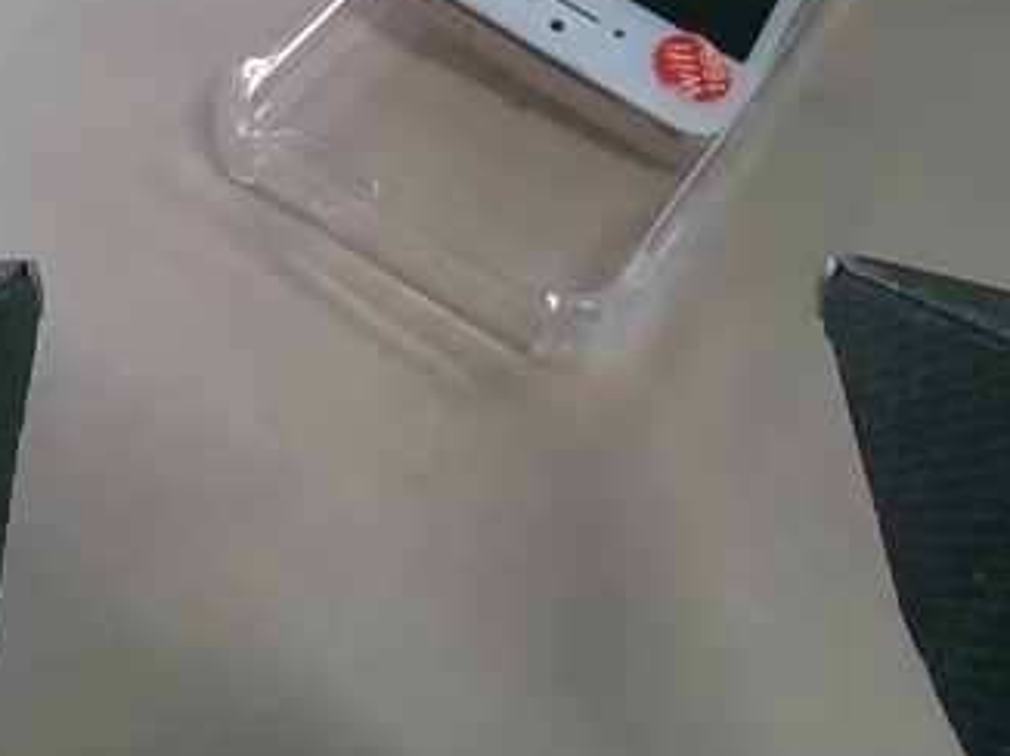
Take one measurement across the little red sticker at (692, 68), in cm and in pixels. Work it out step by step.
Real size ≈ 1.1 cm
Edges: (663, 39), (722, 98)
Size in pixels = √((722 - 663)² + (98 - 39)²) = 83 px
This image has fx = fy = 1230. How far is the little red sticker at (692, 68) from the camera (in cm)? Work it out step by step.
Distance = focal length × real size / size in pixels = 1230 × 1.1 / 83 = 16.3 cm
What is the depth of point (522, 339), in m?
0.143
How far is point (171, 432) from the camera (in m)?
0.128
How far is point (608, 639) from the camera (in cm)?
12.0
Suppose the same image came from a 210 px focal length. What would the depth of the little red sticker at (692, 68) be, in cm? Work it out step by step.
Distance = focal length × real size / size in pixels = 210 × 1.1 / 83 = 2.8 cm
